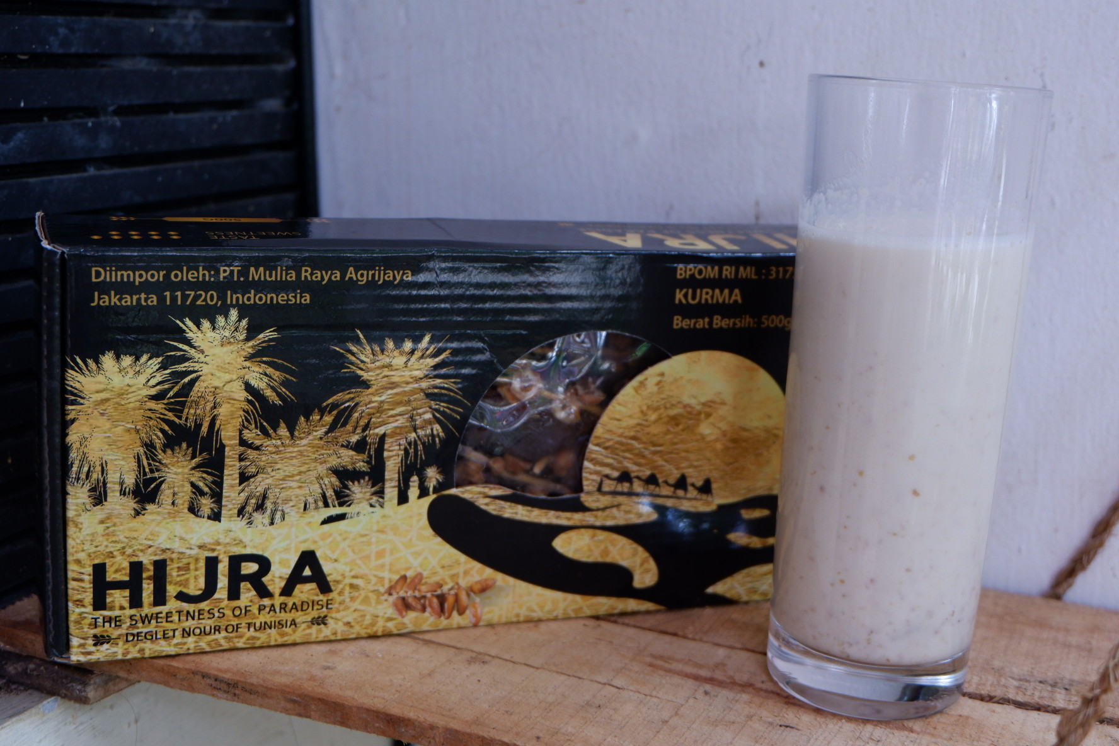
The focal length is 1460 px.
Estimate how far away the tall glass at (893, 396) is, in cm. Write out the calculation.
Opposite edges: (933, 84), (873, 720)
Real size ≈ 16.1 cm
Size in pixels = √((933 - 873)² + (720 - 84)²) = 639 px
Distance from the camera = focal length × real size / size in pixels = 1460 × 16.1 / 639 = 36.8 cm
